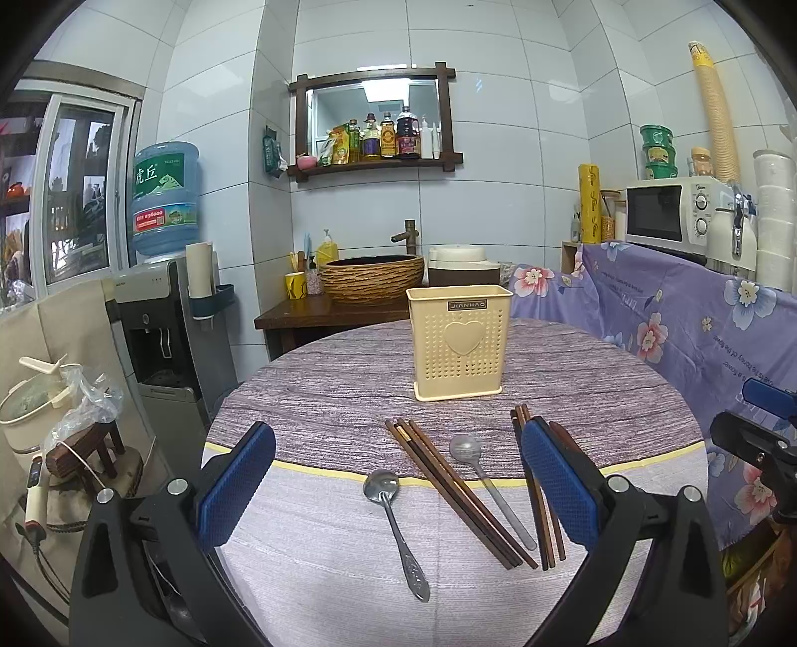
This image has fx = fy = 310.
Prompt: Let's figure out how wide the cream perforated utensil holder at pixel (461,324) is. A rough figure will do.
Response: 133 millimeters.

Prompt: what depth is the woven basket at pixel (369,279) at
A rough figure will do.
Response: 952 millimeters.

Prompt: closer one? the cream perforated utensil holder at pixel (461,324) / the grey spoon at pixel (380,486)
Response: The grey spoon.

